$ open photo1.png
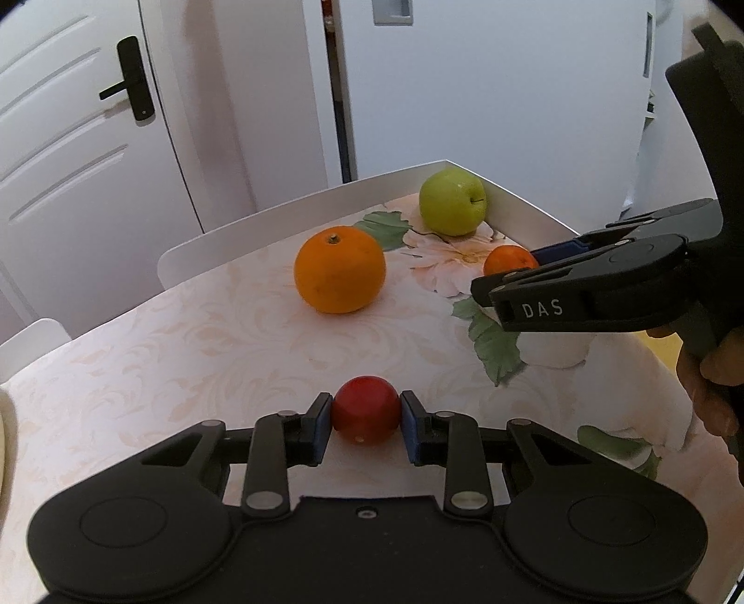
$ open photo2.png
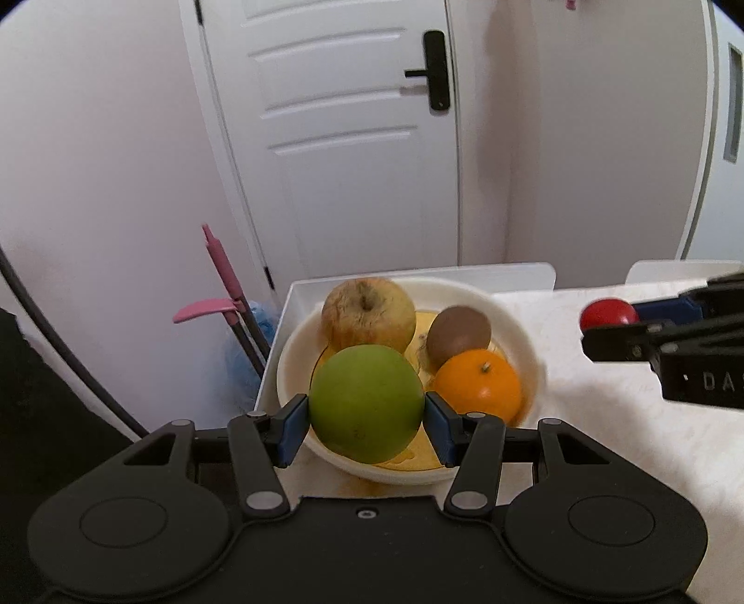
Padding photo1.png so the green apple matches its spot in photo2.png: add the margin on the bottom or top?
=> top
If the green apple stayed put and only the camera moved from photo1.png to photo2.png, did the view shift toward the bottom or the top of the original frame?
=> the top
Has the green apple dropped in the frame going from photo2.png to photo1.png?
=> no
